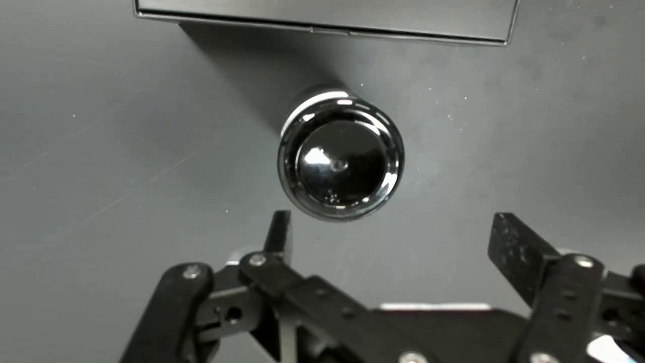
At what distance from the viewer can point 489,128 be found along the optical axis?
0.302 metres

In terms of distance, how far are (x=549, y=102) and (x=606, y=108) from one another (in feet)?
0.171

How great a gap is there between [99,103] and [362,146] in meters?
0.211

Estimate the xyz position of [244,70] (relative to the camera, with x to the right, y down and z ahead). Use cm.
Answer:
(-5.9, -8.2, 27.1)

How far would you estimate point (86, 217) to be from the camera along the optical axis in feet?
0.992

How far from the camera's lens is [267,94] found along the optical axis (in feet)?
0.914

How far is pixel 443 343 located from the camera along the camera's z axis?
8.4cm

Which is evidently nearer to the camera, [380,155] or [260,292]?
[260,292]

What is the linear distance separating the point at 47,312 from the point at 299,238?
236mm

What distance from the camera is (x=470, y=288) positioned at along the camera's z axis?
35.7cm

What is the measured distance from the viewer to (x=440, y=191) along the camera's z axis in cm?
31.9

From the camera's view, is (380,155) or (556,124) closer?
(380,155)

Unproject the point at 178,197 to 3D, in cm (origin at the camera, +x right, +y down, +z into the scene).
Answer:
(-11.9, 1.2, 30.2)

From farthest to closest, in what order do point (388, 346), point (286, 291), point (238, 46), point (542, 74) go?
point (542, 74), point (238, 46), point (286, 291), point (388, 346)

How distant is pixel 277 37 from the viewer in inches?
10.43

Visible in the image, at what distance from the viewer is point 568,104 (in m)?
0.300

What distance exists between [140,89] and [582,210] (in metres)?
0.387

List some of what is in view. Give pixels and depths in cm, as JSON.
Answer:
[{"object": "bottle", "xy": [340, 163], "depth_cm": 17.7}]
